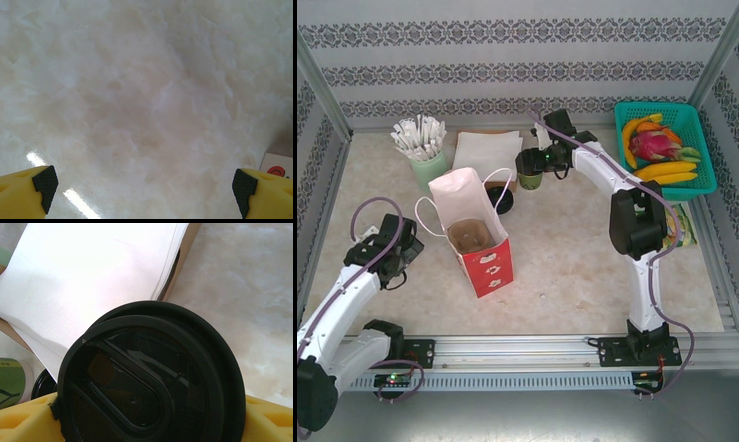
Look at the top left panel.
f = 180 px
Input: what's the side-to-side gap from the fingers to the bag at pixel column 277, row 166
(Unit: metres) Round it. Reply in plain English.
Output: The left/right gap between the gripper fingers and the bag at pixel column 277, row 166 measures 0.14 metres to the right.
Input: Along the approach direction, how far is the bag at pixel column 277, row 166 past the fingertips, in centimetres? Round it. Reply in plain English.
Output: The axial distance from the jaws to the bag at pixel column 277, row 166 is 7 centimetres.
